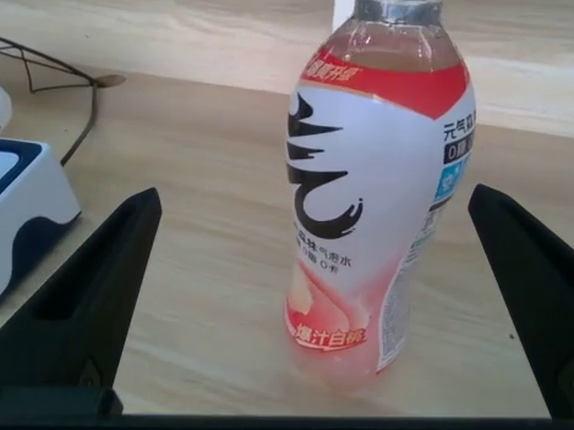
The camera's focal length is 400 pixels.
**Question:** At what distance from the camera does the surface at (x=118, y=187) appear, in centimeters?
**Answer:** approx. 37.5 centimeters

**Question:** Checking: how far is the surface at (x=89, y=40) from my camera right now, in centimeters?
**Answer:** approx. 58.8 centimeters

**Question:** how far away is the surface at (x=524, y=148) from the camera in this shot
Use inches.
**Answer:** approx. 16.3 inches

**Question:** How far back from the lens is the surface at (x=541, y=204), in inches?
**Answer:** approx. 13.7 inches

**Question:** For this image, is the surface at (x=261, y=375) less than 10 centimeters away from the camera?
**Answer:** nope

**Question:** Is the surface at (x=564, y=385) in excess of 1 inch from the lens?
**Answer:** yep

